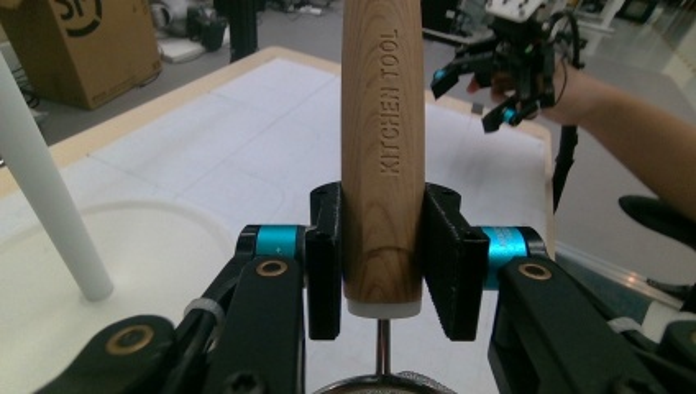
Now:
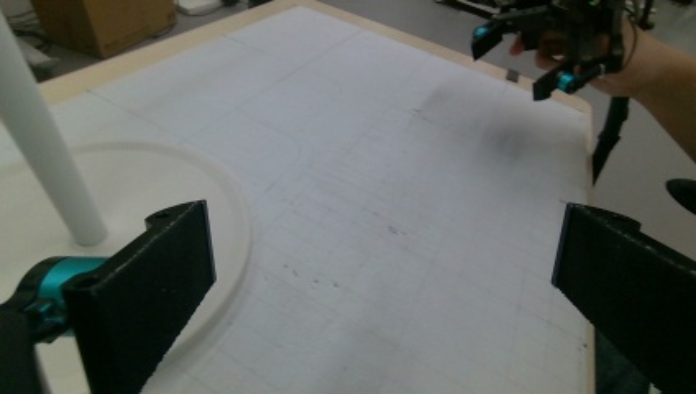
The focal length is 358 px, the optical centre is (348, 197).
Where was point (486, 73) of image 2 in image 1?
[452, 108]
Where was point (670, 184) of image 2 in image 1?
[623, 201]
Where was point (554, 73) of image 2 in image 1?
[499, 109]
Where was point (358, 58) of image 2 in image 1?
[333, 103]
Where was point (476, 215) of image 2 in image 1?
hidden
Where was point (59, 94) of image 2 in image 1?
[61, 160]
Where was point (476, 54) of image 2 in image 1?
[437, 94]
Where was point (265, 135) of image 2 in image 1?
[250, 184]
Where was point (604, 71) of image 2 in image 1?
[540, 106]
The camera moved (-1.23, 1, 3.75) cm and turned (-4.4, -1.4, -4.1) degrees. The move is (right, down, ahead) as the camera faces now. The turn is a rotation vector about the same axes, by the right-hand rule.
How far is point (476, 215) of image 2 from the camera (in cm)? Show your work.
Same point in image 1: hidden, so can't triangulate
Depth by eye ≈ 33.5 cm
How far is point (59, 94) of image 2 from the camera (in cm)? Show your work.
Same point in image 1: (61, 160)
Lens distortion: small
Without the rotation = (61, 160) rotated by (4.4, 1.4, 4.1) degrees = (76, 113)
Disparity in y = 113 - 94 = 19 px
Pixels from centre = 113 - 197 = -84 px
Depth = (focal length * move down - pixels from centre * move ahead) / disparity = (358 * 1 - (-84) * 3.75) / 19 = (358 - (-315)) / 19 = 673 / 19 = 35.4 cm
